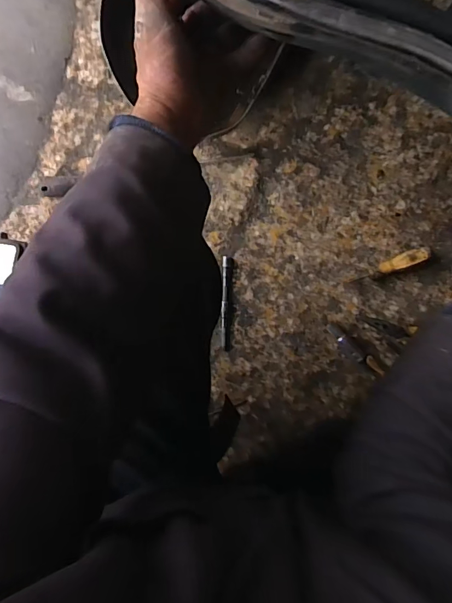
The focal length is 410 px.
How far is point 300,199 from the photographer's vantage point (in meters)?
0.668

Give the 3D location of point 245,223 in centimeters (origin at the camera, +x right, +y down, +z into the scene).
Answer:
(3.3, -12.8, 68.1)

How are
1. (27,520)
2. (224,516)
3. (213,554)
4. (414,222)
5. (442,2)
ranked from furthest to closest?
(414,222) → (442,2) → (224,516) → (213,554) → (27,520)

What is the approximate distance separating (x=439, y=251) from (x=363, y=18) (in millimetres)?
445

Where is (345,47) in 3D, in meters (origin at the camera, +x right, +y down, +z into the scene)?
(0.094, -0.199, 0.325)

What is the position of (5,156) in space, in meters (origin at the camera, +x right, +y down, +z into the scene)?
(-0.376, -0.247, 0.706)

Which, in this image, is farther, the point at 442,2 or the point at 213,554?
the point at 442,2

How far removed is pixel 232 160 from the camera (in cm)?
67.6

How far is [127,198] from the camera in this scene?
0.957 ft

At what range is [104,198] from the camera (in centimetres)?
29.1

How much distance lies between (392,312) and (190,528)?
1.780 feet

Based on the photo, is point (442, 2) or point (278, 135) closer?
point (442, 2)

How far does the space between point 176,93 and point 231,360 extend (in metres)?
0.466

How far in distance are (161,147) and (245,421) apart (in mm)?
514

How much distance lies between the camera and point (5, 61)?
0.700m

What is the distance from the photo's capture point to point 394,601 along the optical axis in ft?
0.702

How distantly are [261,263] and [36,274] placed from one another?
457 mm

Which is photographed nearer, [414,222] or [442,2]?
[442,2]

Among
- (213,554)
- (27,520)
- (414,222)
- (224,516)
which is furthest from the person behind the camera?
(414,222)

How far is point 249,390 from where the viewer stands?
0.698 m

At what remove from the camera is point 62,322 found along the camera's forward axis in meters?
0.256

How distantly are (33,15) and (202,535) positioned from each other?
825 millimetres

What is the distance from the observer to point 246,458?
2.333ft
